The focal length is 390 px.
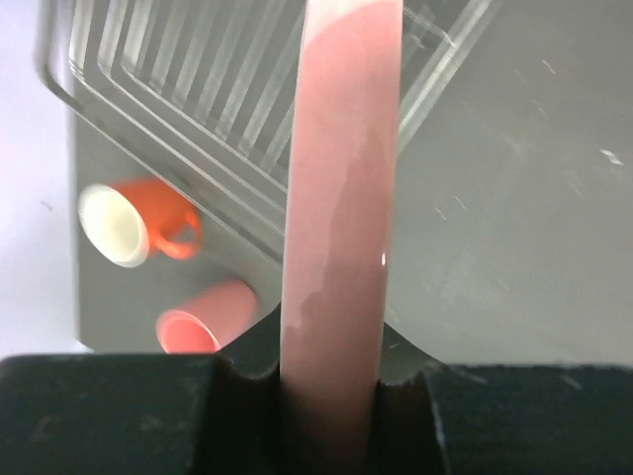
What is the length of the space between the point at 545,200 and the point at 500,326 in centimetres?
13.6

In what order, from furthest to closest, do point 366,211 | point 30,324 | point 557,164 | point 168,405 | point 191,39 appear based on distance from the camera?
point 30,324 > point 191,39 > point 557,164 > point 366,211 > point 168,405

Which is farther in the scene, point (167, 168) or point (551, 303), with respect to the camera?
point (167, 168)

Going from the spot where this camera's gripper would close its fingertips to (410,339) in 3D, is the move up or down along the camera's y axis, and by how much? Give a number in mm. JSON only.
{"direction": "down", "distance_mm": 97}

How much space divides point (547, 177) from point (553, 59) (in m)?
0.10

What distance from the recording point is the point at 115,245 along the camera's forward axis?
41.9 centimetres

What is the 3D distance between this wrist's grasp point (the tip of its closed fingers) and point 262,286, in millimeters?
349

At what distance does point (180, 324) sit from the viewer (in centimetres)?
43.4

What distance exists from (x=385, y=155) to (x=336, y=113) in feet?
0.04

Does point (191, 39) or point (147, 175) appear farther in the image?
point (147, 175)

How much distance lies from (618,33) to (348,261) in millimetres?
347

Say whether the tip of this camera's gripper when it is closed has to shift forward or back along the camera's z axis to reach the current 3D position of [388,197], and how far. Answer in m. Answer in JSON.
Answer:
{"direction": "back", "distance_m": 0.082}

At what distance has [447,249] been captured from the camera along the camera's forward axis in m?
0.39

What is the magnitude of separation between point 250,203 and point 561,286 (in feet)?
1.09

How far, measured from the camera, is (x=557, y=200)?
1.111 ft

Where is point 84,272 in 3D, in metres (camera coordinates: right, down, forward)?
(-0.374, 0.054, 0.605)

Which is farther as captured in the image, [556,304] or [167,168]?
[167,168]

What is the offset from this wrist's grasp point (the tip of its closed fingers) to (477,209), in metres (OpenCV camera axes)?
(0.147, -0.047, 0.216)

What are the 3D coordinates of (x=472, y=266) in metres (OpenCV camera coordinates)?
(0.151, 0.029, 0.386)

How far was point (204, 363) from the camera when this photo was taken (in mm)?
34

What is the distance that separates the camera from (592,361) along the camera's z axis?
370mm

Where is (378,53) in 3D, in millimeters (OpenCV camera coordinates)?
(9, -31, 64)

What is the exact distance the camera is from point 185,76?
42.2cm

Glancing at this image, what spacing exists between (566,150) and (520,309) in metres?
0.16

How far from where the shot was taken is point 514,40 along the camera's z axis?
0.31 meters

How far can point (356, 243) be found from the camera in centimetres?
6.5

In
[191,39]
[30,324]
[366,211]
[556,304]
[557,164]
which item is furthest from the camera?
[30,324]
